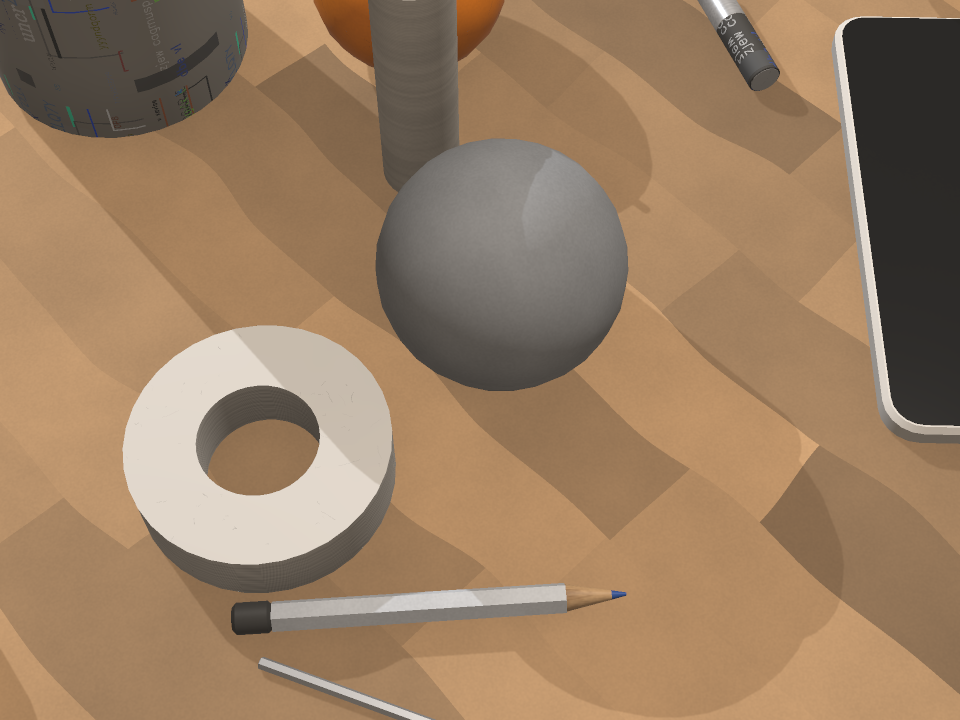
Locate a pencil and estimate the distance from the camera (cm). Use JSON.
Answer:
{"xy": [413, 607], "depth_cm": 36.5}

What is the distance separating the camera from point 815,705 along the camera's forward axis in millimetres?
360

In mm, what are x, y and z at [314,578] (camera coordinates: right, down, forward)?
(-43, 56, 375)

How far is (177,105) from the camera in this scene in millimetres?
440

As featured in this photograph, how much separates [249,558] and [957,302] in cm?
20.8

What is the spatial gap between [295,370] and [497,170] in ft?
0.253

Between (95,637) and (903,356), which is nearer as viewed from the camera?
(95,637)

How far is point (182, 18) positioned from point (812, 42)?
0.200 meters

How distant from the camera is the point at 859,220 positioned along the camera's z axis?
1.400 ft

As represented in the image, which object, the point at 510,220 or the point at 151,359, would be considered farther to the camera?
the point at 151,359

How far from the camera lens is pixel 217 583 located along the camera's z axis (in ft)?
1.224

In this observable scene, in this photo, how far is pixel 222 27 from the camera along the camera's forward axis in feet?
1.431

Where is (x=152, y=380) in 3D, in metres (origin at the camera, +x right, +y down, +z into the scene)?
(-0.086, 0.005, 0.385)

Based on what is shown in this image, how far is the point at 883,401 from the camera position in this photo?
396 mm

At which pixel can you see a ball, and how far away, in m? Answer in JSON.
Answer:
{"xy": [501, 264], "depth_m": 0.353}

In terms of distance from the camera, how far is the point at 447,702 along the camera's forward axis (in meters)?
0.361

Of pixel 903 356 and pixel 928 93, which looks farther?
pixel 928 93

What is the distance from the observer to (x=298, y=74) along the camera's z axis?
46.4 centimetres

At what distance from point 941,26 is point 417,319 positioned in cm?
21.2
